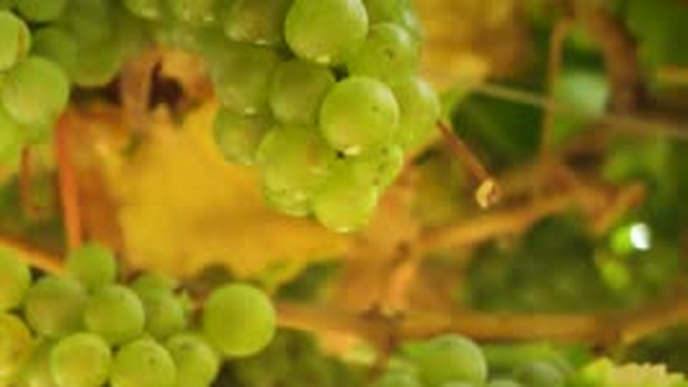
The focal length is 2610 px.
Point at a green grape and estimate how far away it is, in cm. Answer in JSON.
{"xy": [325, 24], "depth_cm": 42.9}
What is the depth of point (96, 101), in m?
0.544
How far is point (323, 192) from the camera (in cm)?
43.7
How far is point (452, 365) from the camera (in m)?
0.485
